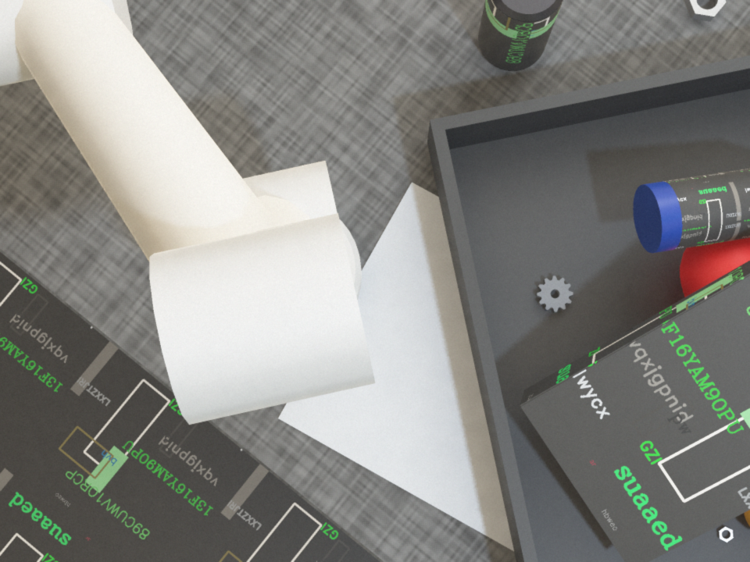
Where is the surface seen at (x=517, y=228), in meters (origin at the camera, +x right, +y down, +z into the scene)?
(0.109, -0.040, 1.091)

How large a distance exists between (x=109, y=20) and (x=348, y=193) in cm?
28.3

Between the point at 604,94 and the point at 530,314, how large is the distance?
0.574ft

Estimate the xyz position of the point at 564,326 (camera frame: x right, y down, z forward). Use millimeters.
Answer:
(144, 35, 1081)

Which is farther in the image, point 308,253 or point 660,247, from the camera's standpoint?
point 660,247

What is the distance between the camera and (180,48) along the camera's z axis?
43.96 inches

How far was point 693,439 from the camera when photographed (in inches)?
38.69

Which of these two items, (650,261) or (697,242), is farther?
(650,261)

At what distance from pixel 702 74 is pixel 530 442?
29.8 centimetres

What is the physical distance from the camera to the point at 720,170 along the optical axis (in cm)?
109.5

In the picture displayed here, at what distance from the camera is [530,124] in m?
1.069

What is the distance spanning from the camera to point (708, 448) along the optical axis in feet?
3.223

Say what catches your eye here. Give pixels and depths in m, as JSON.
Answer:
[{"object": "gear", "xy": [559, 289], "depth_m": 1.076}]

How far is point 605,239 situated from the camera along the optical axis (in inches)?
42.89

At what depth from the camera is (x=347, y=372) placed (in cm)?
67.2

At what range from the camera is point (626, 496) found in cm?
100.3

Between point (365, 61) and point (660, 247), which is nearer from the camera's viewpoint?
point (660, 247)

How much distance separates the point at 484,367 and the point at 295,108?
26.1 centimetres
